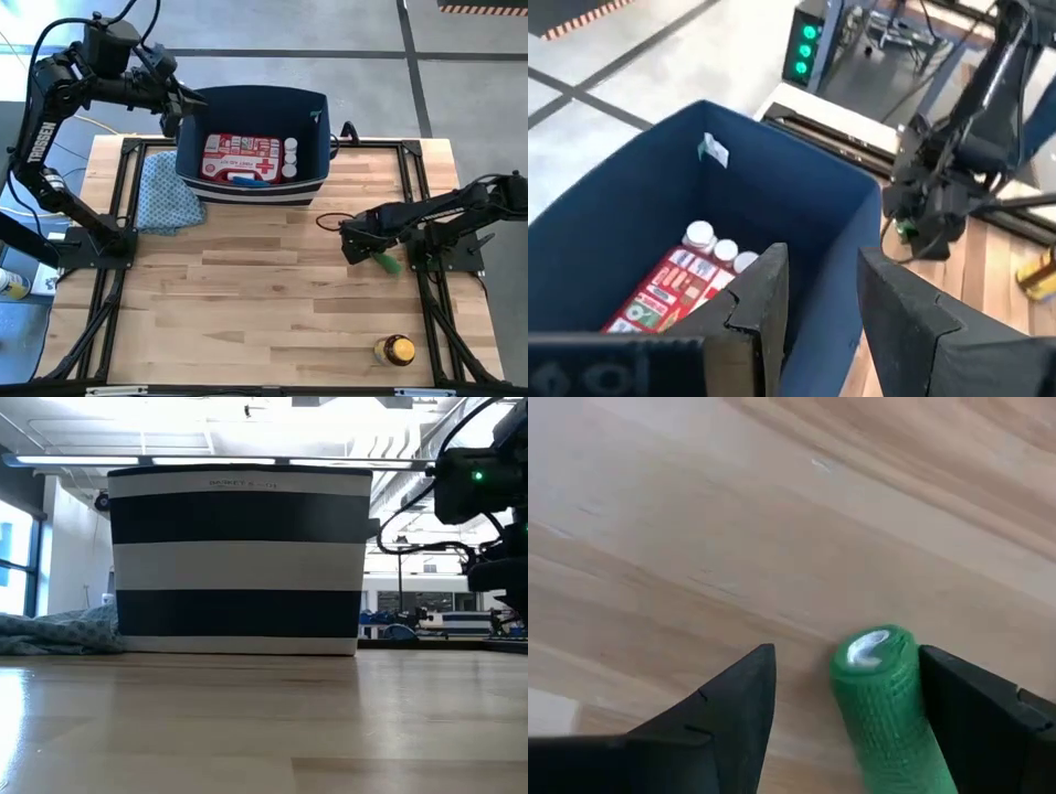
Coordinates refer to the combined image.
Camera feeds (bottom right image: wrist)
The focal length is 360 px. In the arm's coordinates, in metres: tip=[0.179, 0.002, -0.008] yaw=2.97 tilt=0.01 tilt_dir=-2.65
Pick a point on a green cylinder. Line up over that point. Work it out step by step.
Green cylinder: at (883, 700)
Spot straight below the gripper: (854, 658)
Error right in the image ≈ 0.007 m
Error up in the image ≈ -0.003 m
Image right, in the arm's axes = (cos(yaw), sin(yaw)) = (cos(2.97), sin(2.97)) = (-0.985, 0.171)
Image up, in the arm's axes = (-sin(yaw), cos(yaw)) = (-0.171, -0.985)
Move = error right · image right + error up · image up = 0.007 · (-0.985, 0.171) + (-0.003) · (-0.171, -0.985) = (-0.006, 0.004) m
New position = tip + move = (0.179, 0.002) + (-0.006, 0.004) = (0.173, 0.006) m
Length of the move = √((-0.006)² + 0.004²) = 0.007 m
Lined up before moving (within 0.02 m)? 0.007 < 0.02, so yes
